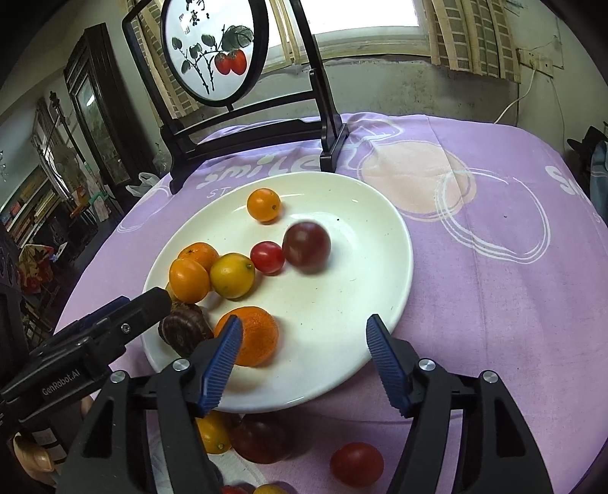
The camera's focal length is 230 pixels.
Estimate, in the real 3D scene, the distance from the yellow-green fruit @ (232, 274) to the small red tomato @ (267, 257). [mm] It comes to 34 mm.
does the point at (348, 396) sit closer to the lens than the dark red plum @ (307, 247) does yes
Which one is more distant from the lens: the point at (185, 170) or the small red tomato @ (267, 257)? The farther one is the point at (185, 170).
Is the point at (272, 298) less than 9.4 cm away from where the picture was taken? no
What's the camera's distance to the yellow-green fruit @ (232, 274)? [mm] The depth is 182 mm.
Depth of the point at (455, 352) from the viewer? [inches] It's roughly 5.1 in from the lens.
